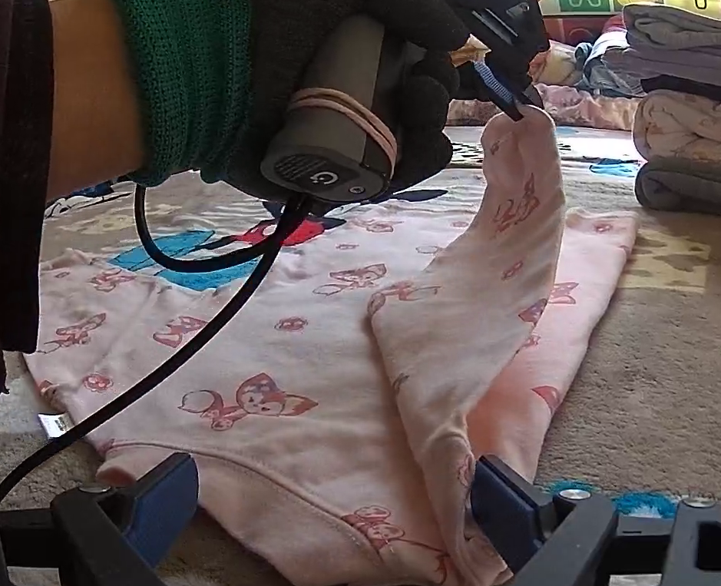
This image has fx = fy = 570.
Where along the depth axis is the pink garment near (x=266, y=365), counting from the camera, in centimeters?

About 25.4 cm from the camera.

How far from the camera would you say the Mickey Mouse blanket near (x=688, y=365) is, in centimeters?

The Mickey Mouse blanket near (x=688, y=365) sits about 21.9 cm away.

Compute the norm of the vector from the Mickey Mouse blanket near (x=688, y=365) to the pink garment near (x=266, y=365). Answer in centimeters.

Around 18.9 cm.

Between the surface at (x=559, y=15) and the surface at (x=702, y=332), which is further from where the shot was taken?

The surface at (x=559, y=15) is further.

Guess how far the surface at (x=95, y=371) is from the lens. Answer in centimeters.

That's 26.4 cm.

How far does the camera sit from the surface at (x=176, y=225), in centimeters?

About 58.7 cm from the camera.

I'm wondering how far the surface at (x=421, y=464) is from the surface at (x=702, y=332). Answer in centimeters.

I get 17.2 cm.

